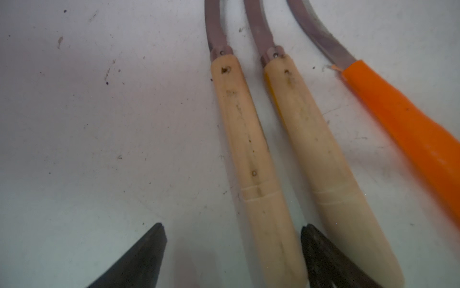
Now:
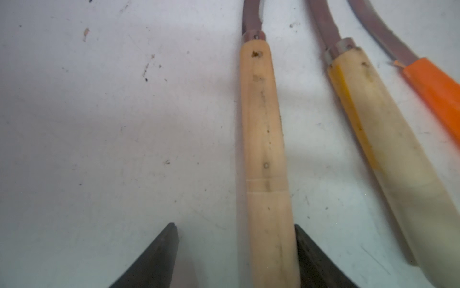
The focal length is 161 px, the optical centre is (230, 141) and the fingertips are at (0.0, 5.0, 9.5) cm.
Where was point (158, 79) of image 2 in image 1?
[117, 82]
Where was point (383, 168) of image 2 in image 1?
[306, 172]
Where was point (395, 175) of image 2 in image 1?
[312, 178]
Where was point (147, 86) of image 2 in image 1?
[107, 89]
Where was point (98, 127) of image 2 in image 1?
[66, 124]
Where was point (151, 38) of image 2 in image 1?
[113, 45]
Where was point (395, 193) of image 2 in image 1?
[317, 196]
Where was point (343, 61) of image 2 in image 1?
[269, 69]
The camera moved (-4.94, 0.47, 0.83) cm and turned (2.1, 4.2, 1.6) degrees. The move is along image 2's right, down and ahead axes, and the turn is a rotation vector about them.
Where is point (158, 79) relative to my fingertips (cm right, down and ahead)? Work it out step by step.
Match in image 1: (117, 82)
Lens distortion: small
Corrected for the turn = (117, 82) rotated by (-2.1, -4.2, -1.6) degrees = (98, 89)
Disparity in x = 98 - 158 = -60 px
Pixels from centre = 98 - 230 = -132 px
Depth = (focal length · move right - pixels from centre · move ahead) / disparity = (161 · (-4.94) - (-132) · 0.83) / (-60) = (-795.34 - (-109.56)) / (-60) = -685.78 / (-60) = 11.4 cm
Right of the camera ≈ -5.2 cm
Down from the camera ≈ -4.1 cm
From the fingertips = (right, down, depth) - fingertips = (-5.2, -4.1, 11.4) - (0.0, 5.0, 9.5) = (-5.2, -9.1, 1.9) cm
Between the fingers? no
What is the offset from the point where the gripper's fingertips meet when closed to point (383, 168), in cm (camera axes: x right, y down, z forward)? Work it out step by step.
Match in image 1: (306, 172)
Lens distortion: small
Corrected for the turn = (306, 172) rotated by (-2.1, -4.2, -1.6) degrees = (293, 175)
Disparity in x = 293 - 383 = -90 px
Pixels from centre = 293 - 230 = 63 px
Depth = (focal length · move right - pixels from centre · move ahead) / disparity = (161 · (-4.94) - 63 · 0.83) / (-90) = (-795.34 - 52.29) / (-90) = -847.63 / (-90) = 9.4 cm
Right of the camera = (x - centre x) · depth / focal length = (383 - 230) · 9.4 / 161 = 8.9 cm
Down from the camera = (y - centre y) · depth / focal length = (168 - 141) · 9.4 / 161 = 1.6 cm
From the fingertips = (right, down, depth) - fingertips = (8.9, 1.6, 9.4) - (0.0, 5.0, 9.5) = (8.9, -3.4, -0.1) cm
Between the fingers? no
